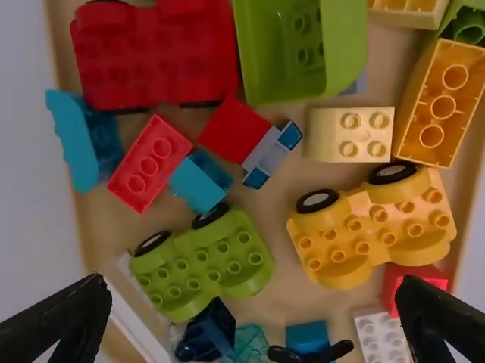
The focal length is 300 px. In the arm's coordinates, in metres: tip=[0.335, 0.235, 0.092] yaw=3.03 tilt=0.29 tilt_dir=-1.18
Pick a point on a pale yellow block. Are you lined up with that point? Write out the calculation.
Pale yellow block: pixel (349, 135)
Going straight down, the gripper lands at: (273, 200)
Gap right in the picture ≈ 0.044 m
Gap up in the picture ≈ 0.045 m
Picture right, in the arm's axes = (cos(yaw), sin(yaw)) = (cos(3.03), sin(3.03)) = (-0.994, 0.111)
Picture up, in the arm's axes = (-sin(yaw), cos(yaw)) = (-0.111, -0.994)
Move = gap right × picture right + gap up × picture up = 0.044 × (-0.994, 0.111) + 0.045 × (-0.111, -0.994) = (-0.049, -0.040) m
Goal = tip + move = (0.335, 0.235) + (-0.049, -0.040) = (0.286, 0.195) m
Distance to move = √((-0.049)² + (-0.040)²) = 0.063 m
Lined up (within 0.02 m)? 0.063 ≥ 0.02, so no
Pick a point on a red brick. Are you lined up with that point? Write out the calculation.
Red brick: pixel (150, 163)
Going straight down, the gripper lands at: (273, 200)
Gap right in the picture ≈ -0.082 m
Gap up in the picture ≈ 0.027 m
Picture right, in the arm's axes = (cos(yaw), sin(yaw)) = (cos(3.03), sin(3.03)) = (-0.994, 0.111)
Picture up, in the arm's axes = (-sin(yaw), cos(yaw)) = (-0.111, -0.994)
Move = gap right × picture right + gap up × picture up = -0.082 × (-0.994, 0.111) + 0.027 × (-0.111, -0.994) = (0.079, -0.036) m
Goal = tip + move = (0.335, 0.235) + (0.079, -0.036) = (0.414, 0.199) m
Distance to move = √(0.079² + (-0.036)²) = 0.087 m
Lined up (within 0.02 m)? 0.087 ≥ 0.02, so no
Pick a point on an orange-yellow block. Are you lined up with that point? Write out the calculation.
Orange-yellow block: pixel (441, 106)
Going straight down, the gripper lands at: (273, 200)
Gap right in the picture ≈ 0.093 m
Gap up in the picture ≈ 0.062 m
Picture right, in the arm's axes = (cos(yaw), sin(yaw)) = (cos(3.03), sin(3.03)) = (-0.994, 0.111)
Picture up, in the arm's axes = (-sin(yaw), cos(yaw)) = (-0.111, -0.994)
Move = gap right × picture right + gap up × picture up = 0.093 × (-0.994, 0.111) + 0.062 × (-0.111, -0.994) = (-0.099, -0.051) m
Goal = tip + move = (0.335, 0.235) + (-0.099, -0.051) = (0.236, 0.184) m
Distance to move = √((-0.099)² + (-0.051)²) = 0.111 m
Lined up (within 0.02 m)? 0.111 ≥ 0.02, so no
